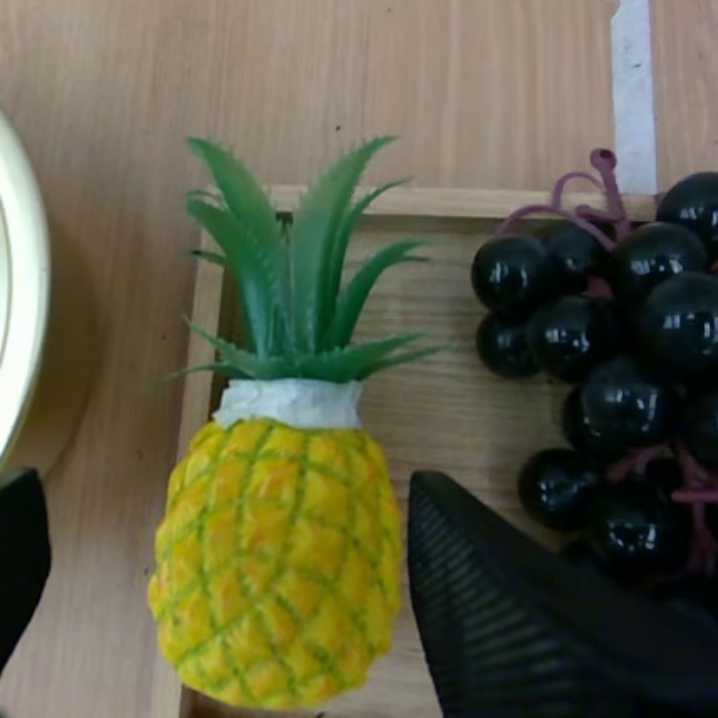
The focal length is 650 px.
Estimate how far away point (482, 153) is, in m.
0.210
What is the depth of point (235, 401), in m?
0.155
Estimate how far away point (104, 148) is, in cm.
23.2
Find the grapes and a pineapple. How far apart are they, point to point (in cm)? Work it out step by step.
Grapes: at (665, 348), depth ≈ 12.9 cm
Pineapple: at (280, 559), depth ≈ 13.2 cm
Offset across the image ≈ 8.8 cm
Depth offset = 13.2 - 12.9 = 0.3 cm
Total distance = sqrt(offset across the image^2 + depth offset^2) = sqrt(8.8^2 + 0.3^2) = 8.8 cm
